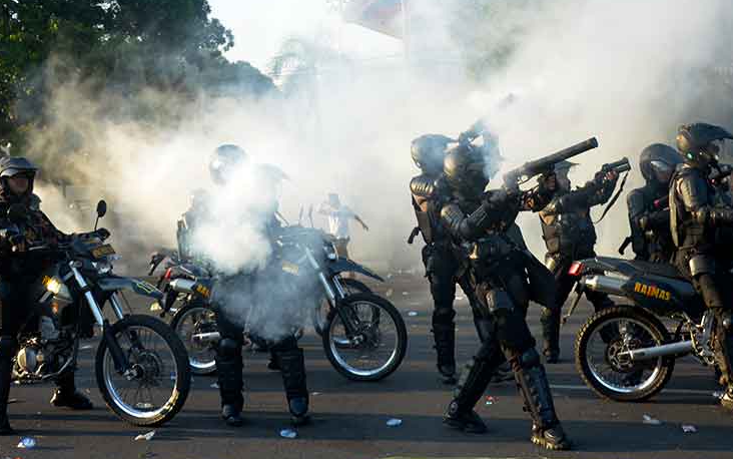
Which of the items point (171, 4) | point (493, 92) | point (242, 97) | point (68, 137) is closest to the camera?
point (242, 97)

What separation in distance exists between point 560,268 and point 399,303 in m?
4.63

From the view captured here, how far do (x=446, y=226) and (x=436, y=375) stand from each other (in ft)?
7.47

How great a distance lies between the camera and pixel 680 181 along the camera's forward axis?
20.0ft

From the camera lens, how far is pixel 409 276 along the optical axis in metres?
16.3

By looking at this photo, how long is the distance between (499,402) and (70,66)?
55.0 feet

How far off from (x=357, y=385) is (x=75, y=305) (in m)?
2.29

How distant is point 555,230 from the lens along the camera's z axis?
8.09 metres

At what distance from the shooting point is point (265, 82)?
42.4ft

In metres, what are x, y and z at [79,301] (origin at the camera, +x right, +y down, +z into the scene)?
(-1.96, 0.49, 6.36)

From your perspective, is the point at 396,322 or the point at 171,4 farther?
the point at 171,4

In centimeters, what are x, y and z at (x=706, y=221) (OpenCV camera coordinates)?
(218, -5, 589)

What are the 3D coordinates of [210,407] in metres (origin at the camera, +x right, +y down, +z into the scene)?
(-1.15, 1.31, 6.85)

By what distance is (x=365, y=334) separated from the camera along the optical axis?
7368 mm

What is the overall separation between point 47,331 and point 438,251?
2951 mm

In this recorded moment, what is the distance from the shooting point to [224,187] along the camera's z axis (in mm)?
6472

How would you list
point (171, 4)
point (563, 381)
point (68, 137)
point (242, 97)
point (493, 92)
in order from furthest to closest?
1. point (171, 4)
2. point (68, 137)
3. point (493, 92)
4. point (242, 97)
5. point (563, 381)

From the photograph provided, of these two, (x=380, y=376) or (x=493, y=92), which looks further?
(x=493, y=92)

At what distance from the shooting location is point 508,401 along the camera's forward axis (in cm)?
665

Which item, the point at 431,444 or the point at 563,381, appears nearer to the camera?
the point at 431,444

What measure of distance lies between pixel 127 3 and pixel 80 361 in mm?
20640

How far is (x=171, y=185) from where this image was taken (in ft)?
43.0

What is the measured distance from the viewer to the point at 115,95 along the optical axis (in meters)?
16.0
